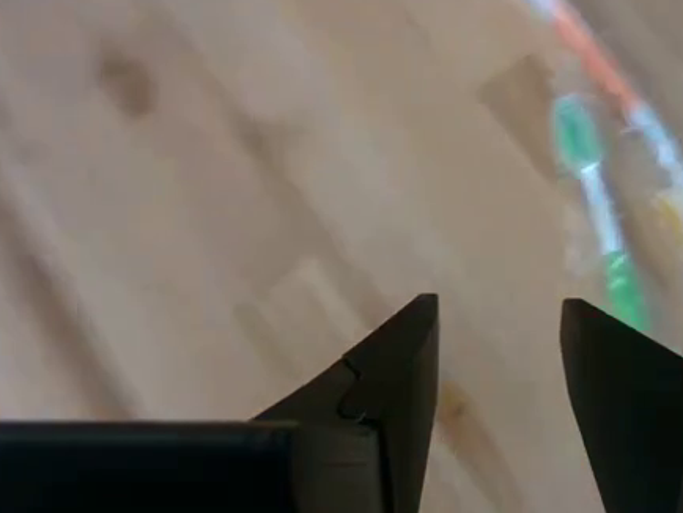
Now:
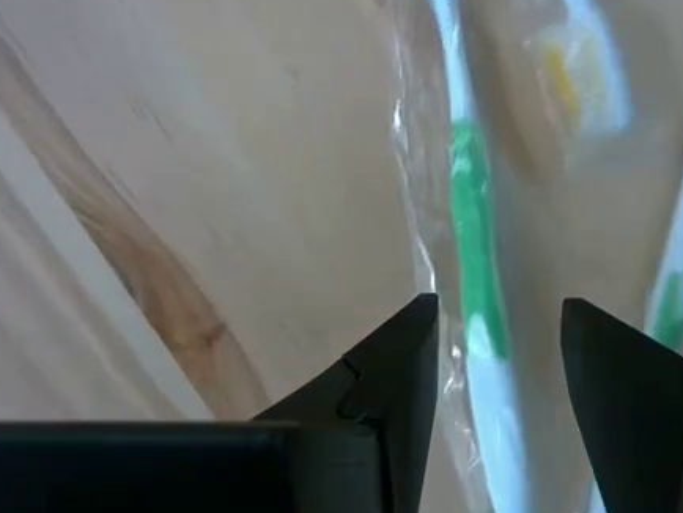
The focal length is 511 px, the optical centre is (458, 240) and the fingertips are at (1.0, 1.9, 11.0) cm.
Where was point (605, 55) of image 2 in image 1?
out of view
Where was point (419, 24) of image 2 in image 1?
[580, 197]
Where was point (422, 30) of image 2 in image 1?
[582, 201]
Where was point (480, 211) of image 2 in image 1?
[636, 312]
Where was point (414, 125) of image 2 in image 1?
[581, 260]
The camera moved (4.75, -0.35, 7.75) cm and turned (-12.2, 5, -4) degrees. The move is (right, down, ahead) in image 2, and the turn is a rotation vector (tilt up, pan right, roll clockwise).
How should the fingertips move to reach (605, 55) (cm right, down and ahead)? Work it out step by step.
In image 1: out of view, so can't triangulate
Depth by eye ≈ 14.7 cm
Right of the camera = (x - centre x) × depth / focal length = (605 - 458) × 14.7 / 511 = 4.2 cm
Down from the camera = (y - centre y) × depth / focal length = (55 - 240) × 14.7 / 511 = -5.3 cm
Offset = (right, down, depth) - fingertips = (4.2, -5.3, 14.7) - (1.0, 1.9, 11.0) = (3.2, -7.2, 3.7) cm
Would closing now pinch that exact spot? no
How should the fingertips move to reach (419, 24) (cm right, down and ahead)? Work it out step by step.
In image 1: (580, 197)
Lens distortion: small
With the camera's turn undone = (580, 197) rotated by (12.2, -5, 4) degrees = (544, 93)
Shift in x = 544 - 419 = 125 px
Pixels from centre = 544 - 458 = 86 px
Depth = (focal length × move right - pixels from centre × move ahead) / shift = (511 × 4.75 - 86 × 7.75) / 125 = (2427.25 - 666.5) / 125 = 1760.75 / 125 = 14.1 cm
Right of the camera = (x - centre x) × depth / focal length = (419 - 458) × 14.1 / 511 = -1.1 cm
Down from the camera = (y - centre y) × depth / focal length = (24 - 240) × 14.1 / 511 = -6.0 cm
Offset = (right, down, depth) - fingertips = (-1.1, -6.0, 14.1) - (1.0, 1.9, 11.0) = (-2.1, -7.9, 3.1) cm
Would closing now pinch that exact spot? no
